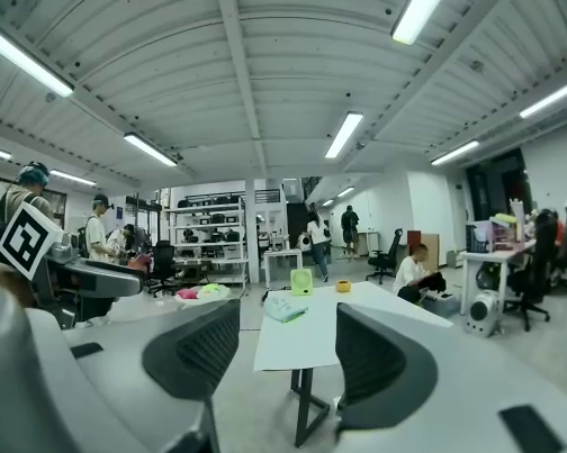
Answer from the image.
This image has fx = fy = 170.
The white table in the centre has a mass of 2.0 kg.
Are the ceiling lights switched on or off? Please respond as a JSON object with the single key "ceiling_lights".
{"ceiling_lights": "on"}
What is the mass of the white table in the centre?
The white table in the centre has a mass of 2.0 kg.
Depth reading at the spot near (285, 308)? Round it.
0.7 metres
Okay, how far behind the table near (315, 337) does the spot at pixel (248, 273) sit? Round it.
3.5 metres
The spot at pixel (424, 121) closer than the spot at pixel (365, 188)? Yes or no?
yes
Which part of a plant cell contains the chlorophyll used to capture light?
Chlorophyll is contained in the chloroplasts of a plant cell.
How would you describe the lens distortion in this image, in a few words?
Wide-angle, with noticeable curved distortion.
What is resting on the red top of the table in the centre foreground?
The top of that table is white rather than red, and a yellow-green object is among the items resting on it.
